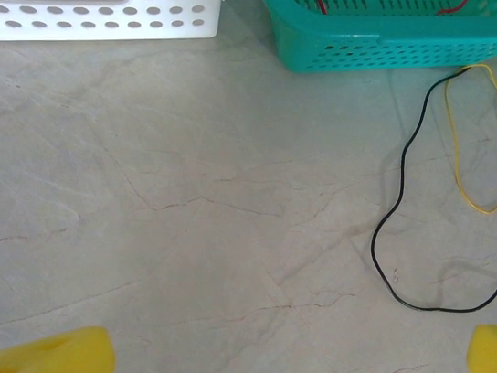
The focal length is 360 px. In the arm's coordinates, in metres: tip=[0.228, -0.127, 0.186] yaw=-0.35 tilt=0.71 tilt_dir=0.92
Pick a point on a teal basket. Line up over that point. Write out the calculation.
Teal basket: pixel (372, 27)
Where the gripper would land: (229, 309)
Error right in the image ≈ 0.061 m
Error up in the image ≈ 0.152 m
Image right, in the arm's axes = (cos(yaw), sin(yaw)) = (cos(-0.35), sin(-0.35)) = (0.939, -0.343)
Image up, in the arm's axes = (-sin(yaw), cos(yaw)) = (0.343, 0.939)
Move = error right × image right + error up × image up = 0.061 × (0.939, -0.343) + 0.152 × (0.343, 0.939) = (0.109, 0.122) m
Target = tip + move = (0.228, -0.127) + (0.109, 0.122) = (0.337, -0.005) m
Length of the move = √(0.109² + 0.122²) = 0.164 m
Lined up to begin with (within 0.02 m)? 0.164 ≥ 0.02, so no
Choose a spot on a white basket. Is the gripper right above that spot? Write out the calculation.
White basket: pixel (43, 14)
Where the gripper would land: (229, 309)
Error right in the image ≈ -0.126 m
Error up in the image ≈ 0.183 m
Image right, in the arm's axes = (cos(yaw), sin(yaw)) = (cos(-0.35), sin(-0.35)) = (0.939, -0.343)
Image up, in the arm's axes = (-sin(yaw), cos(yaw)) = (0.343, 0.939)
Move = error right × image right + error up × image up = -0.126 × (0.939, -0.343) + 0.183 × (0.343, 0.939) = (-0.056, 0.215) m
Target = tip + move = (0.228, -0.127) + (-0.056, 0.215) = (0.172, 0.088) m
Length of the move = √((-0.056)² + 0.215²) = 0.222 m
Lined up (within 0.02 m)? 0.222 ≥ 0.02, so no
